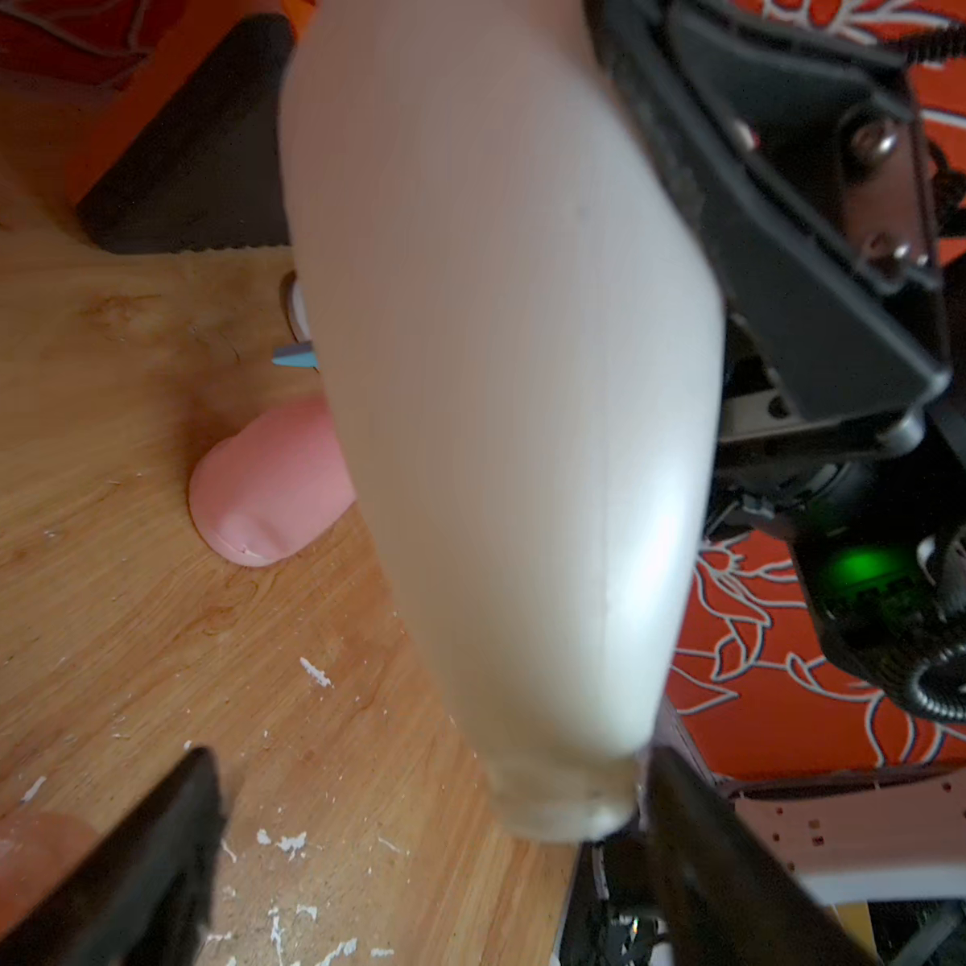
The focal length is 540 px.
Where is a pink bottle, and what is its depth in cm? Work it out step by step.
Pixel: (273, 488)
Endpoints: (239, 432), (312, 540)
Apparent size = sqrt((312 - 239)**2 + (540 - 432)**2) = 130 px
Physical size ~ 7.5 cm
Distance from the camera = focal length * physical size / apparent size = 540 * 7.5 / 130 = 31.2 cm
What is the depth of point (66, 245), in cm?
34.2
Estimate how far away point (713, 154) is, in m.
0.07
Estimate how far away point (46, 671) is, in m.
0.26
